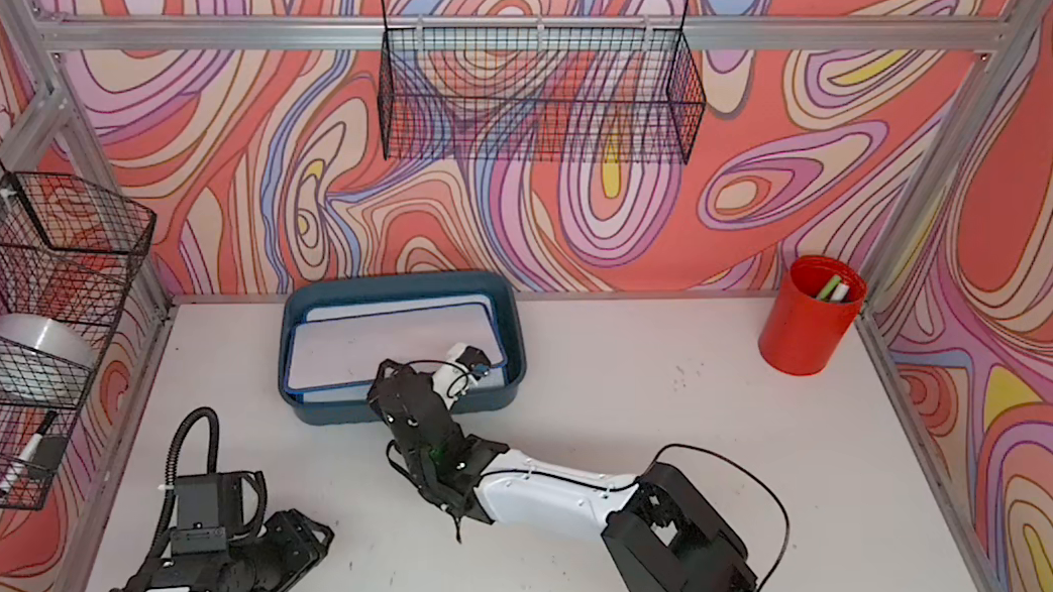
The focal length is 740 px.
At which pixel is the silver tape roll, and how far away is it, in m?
(58, 355), 0.710 m
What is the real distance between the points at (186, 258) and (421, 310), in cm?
39.7
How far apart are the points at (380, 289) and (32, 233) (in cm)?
49.3
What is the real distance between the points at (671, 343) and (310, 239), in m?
0.598
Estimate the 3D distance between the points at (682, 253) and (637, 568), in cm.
74.0
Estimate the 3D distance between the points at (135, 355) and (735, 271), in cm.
99.7
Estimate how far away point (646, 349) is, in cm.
119.5
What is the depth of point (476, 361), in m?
0.897
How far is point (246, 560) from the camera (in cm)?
71.7
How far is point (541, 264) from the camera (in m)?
1.231
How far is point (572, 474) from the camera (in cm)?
69.0
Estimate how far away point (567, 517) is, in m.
0.662
